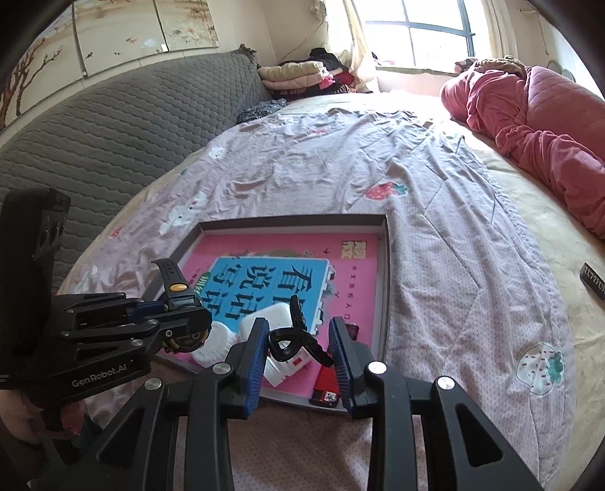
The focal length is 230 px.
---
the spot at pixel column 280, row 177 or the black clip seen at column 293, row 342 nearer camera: the black clip seen at column 293, row 342
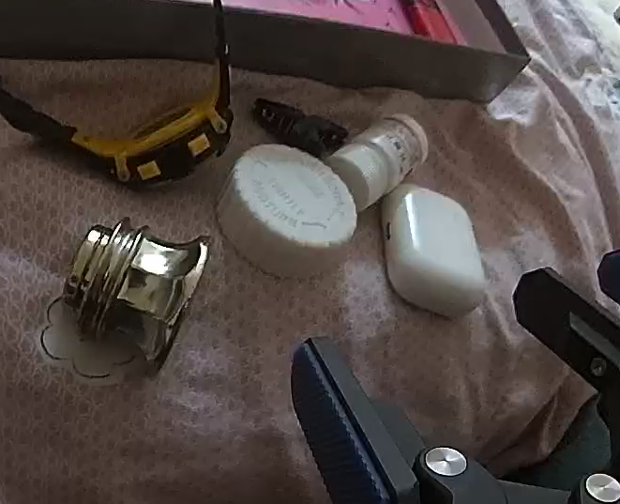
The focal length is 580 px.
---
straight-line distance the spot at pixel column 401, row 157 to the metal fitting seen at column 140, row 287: 130 millimetres
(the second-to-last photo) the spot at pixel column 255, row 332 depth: 105 millimetres
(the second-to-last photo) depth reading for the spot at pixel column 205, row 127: 994 millimetres
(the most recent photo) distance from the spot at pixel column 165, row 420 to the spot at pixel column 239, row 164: 90 millimetres
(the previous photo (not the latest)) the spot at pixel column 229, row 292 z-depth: 277 millimetres
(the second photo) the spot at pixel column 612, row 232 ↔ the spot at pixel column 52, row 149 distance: 333 millimetres
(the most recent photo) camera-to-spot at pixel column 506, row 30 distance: 300 millimetres
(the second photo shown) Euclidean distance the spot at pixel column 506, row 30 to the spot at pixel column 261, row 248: 208 millimetres
